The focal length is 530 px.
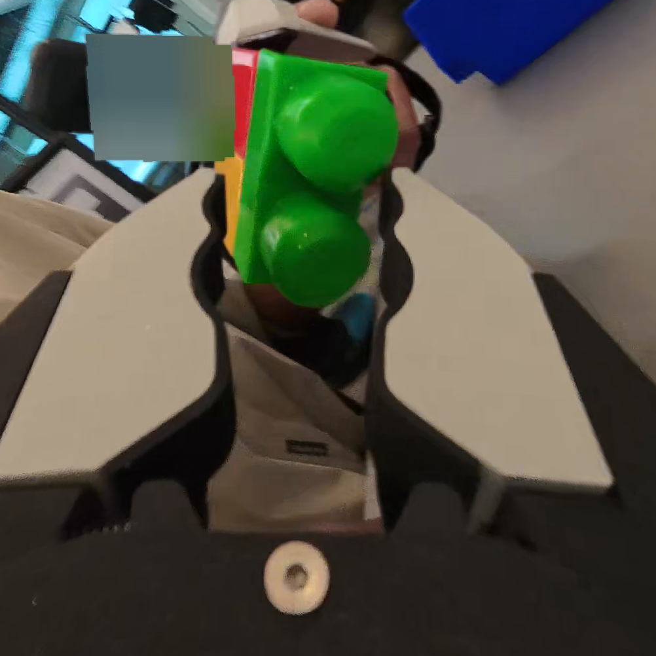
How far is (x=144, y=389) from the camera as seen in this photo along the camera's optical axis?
74mm

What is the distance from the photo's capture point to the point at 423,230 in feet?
0.332

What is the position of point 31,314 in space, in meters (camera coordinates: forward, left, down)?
(0.082, 0.047, -0.003)

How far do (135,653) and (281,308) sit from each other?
0.422m

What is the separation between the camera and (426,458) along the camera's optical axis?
7.4cm

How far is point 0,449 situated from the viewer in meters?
0.067

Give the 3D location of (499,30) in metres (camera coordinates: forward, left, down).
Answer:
(0.361, -0.130, -0.225)

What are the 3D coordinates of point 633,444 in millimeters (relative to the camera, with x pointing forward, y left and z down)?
(72, -37, 13)

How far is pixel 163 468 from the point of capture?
0.072 metres

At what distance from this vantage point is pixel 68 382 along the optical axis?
0.074 metres

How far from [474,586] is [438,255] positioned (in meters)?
0.055

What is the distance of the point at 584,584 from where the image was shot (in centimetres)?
5.7

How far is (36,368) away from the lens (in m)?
0.075

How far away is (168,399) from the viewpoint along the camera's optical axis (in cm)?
7.3
